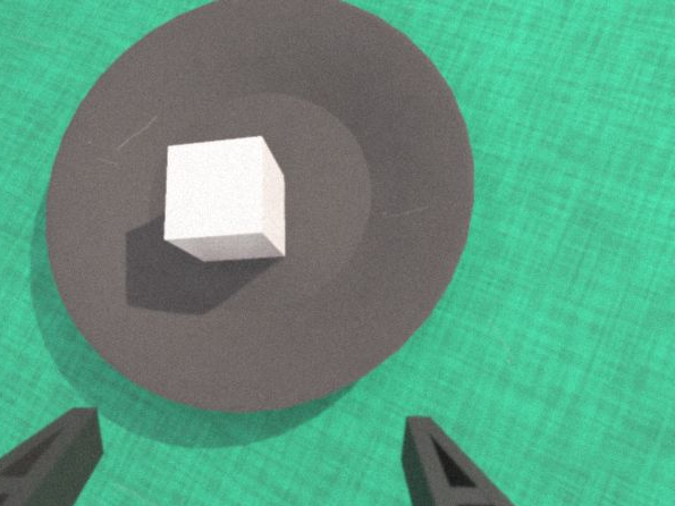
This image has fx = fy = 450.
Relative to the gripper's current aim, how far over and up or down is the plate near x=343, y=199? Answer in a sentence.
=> To point right at the plate, I need to shift 26 mm right and 27 mm up.
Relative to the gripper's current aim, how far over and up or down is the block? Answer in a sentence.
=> To point right at the block, I need to shift 19 mm left and 33 mm up.
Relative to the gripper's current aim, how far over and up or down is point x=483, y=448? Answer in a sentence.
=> To point right at point x=483, y=448, I need to shift 78 mm right and 57 mm down.
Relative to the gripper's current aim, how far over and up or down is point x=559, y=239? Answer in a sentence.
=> To point right at point x=559, y=239, I need to shift 112 mm right and 15 mm up.
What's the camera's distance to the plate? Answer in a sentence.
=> The plate lies at roughly 196 mm from the camera.
